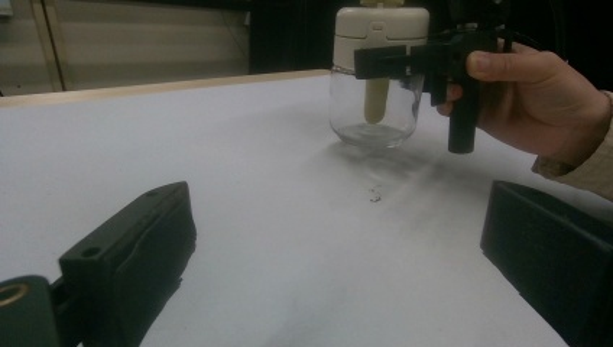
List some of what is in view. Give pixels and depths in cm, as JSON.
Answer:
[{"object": "jar", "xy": [376, 109], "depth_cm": 27.3}]

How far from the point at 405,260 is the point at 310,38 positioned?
113.9 centimetres

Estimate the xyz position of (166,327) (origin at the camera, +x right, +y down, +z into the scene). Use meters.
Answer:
(-0.064, 0.071, 0.144)

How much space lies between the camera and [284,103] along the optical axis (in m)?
0.433

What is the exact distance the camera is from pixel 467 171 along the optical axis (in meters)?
0.338

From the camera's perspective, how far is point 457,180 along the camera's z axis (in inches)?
12.47

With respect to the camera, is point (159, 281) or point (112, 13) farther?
point (112, 13)

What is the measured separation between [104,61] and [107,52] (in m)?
0.040

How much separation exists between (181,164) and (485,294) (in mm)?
241

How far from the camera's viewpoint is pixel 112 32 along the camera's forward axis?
133.7cm

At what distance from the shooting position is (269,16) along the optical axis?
1379 mm

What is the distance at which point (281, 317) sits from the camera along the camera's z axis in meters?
0.157

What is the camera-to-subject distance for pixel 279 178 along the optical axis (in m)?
0.268

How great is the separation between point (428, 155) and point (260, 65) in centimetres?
132.4

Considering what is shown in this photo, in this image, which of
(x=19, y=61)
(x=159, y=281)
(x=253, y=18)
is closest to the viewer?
(x=159, y=281)

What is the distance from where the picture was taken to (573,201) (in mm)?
314

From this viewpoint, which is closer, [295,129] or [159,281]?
[159,281]

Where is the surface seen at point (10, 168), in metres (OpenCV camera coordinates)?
(-0.213, -0.004, 0.224)
